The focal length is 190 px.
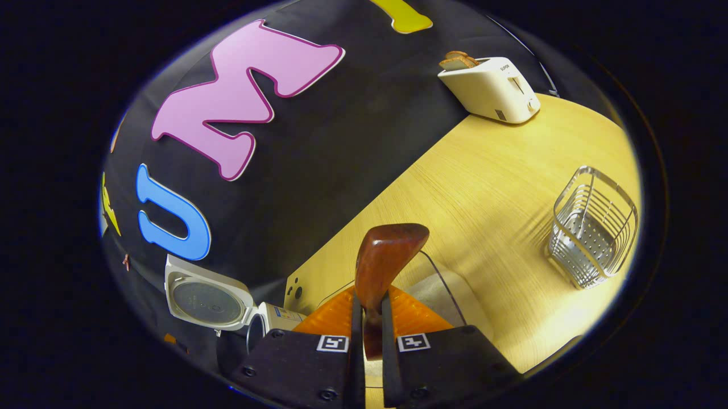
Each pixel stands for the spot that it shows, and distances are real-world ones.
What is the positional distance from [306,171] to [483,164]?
13.78 inches

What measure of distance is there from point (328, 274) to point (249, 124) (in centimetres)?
44.3

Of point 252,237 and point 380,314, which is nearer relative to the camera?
point 380,314

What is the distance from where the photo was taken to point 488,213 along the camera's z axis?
0.737ft

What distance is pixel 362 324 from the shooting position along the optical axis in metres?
0.085

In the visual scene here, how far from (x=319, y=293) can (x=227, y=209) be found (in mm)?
341

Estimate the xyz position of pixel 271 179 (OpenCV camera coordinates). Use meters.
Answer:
(-0.195, -0.073, 0.338)

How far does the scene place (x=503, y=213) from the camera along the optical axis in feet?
0.669

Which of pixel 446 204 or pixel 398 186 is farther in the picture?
pixel 398 186

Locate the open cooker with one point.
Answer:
(207,301)

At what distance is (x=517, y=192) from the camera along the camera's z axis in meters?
0.197

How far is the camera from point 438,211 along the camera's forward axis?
1.010 feet

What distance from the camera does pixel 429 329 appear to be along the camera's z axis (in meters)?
0.072

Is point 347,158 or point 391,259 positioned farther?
point 347,158

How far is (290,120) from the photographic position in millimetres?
270

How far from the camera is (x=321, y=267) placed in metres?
0.500

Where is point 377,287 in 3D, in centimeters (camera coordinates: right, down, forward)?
(0.8, 5.4, 10.2)

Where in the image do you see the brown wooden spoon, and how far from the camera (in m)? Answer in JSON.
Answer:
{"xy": [389, 255], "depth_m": 0.090}

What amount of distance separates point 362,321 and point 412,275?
20.1 centimetres

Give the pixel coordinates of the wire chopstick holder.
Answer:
(594, 227)

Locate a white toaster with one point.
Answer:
(489, 85)
